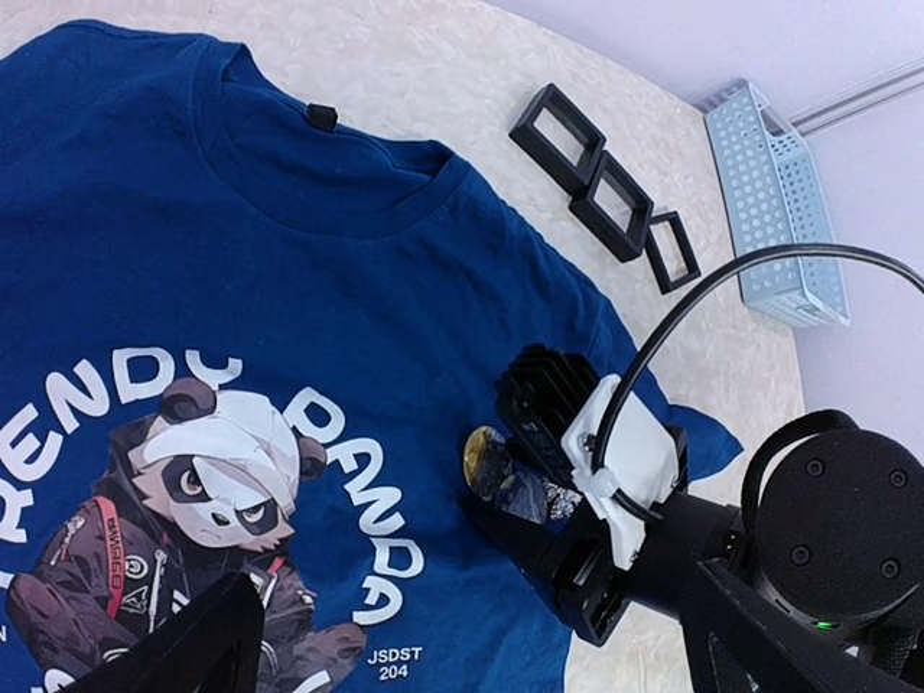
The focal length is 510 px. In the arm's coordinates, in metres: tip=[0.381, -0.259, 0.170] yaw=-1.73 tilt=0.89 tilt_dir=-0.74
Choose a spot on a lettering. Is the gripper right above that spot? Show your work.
Lettering: at (387, 517)
Where the gripper would land: (277, 527)
Offset right in the image ≈ 0.058 m
Offset up in the image ≈ 0.005 m
Image right, in the arm's axes = (cos(yaw), sin(yaw)) = (cos(-1.73), sin(-1.73)) = (-0.159, -0.987)
Image up, in the arm's axes = (-sin(yaw), cos(yaw)) = (0.987, -0.159)
Move = offset right × image right + offset up × image up = 0.058 × (-0.159, -0.987) + 0.005 × (0.987, -0.159) = (-0.004, -0.058) m
Target = tip + move = (0.381, -0.259) + (-0.004, -0.058) = (0.377, -0.317) m
Length of the move = √((-0.004)² + (-0.058)²) = 0.058 m
Lined up (within 0.02 m)? 0.058 ≥ 0.02, so no
